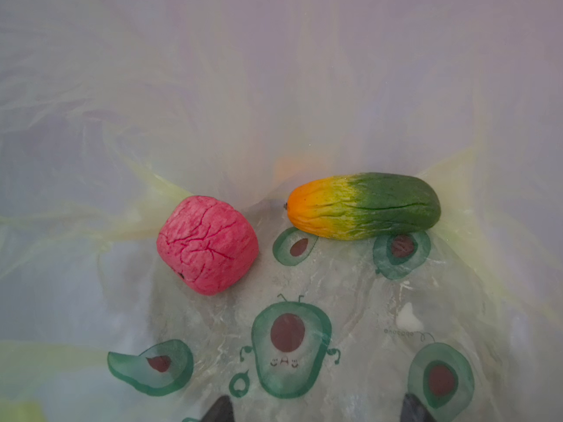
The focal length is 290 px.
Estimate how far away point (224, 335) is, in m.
0.226
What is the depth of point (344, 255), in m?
0.253
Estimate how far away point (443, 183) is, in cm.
28.5
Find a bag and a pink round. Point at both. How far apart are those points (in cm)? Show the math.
Bag: pixel (302, 352), depth ≈ 21.4 cm
Pink round: pixel (206, 245), depth ≈ 20.5 cm
Gap in the image plane ≈ 9.9 cm
Depth gap = 21.4 − 20.5 = 0.9 cm
Straight-line distance = √(gap in the image plane² + depth gap²) = √(9.9² + 0.9²) = 9.9 cm
